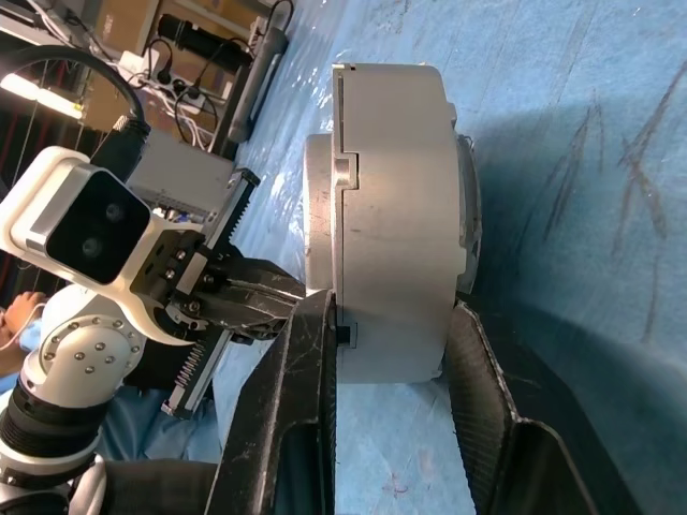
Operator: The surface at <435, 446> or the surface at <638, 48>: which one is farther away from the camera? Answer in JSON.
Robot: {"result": "surface at <435, 446>"}
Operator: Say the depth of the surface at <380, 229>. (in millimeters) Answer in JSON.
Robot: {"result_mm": 88}
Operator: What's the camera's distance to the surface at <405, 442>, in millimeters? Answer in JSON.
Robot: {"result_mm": 148}
